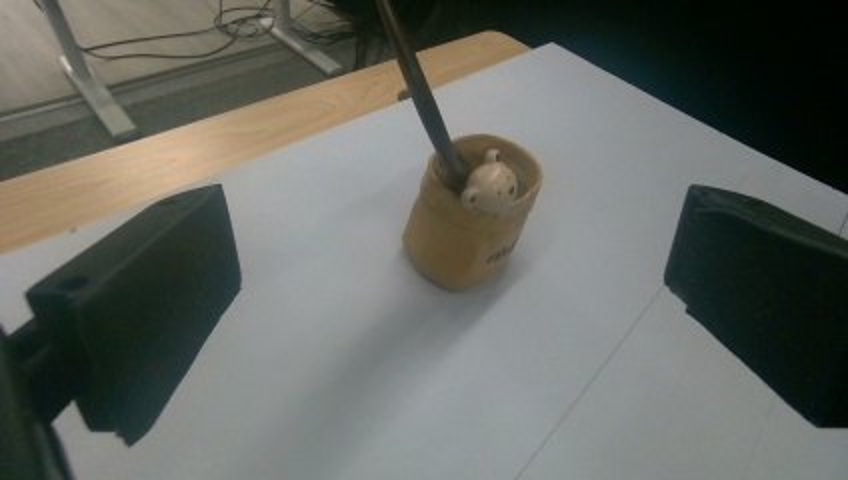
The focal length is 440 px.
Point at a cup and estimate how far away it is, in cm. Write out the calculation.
Location: (471, 223)
Edge pixels: (420, 190), (518, 232)
Apparent span = sqrt((518 - 420)^2 + (232 - 190)^2) = 107 px
Real span: about 6.7 cm
Distance from the camera = focal length * real span / apparent span = 440 * 6.7 / 107 = 27.6 cm
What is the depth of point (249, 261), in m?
0.292
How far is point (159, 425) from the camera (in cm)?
21.8
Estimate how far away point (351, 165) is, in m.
0.372
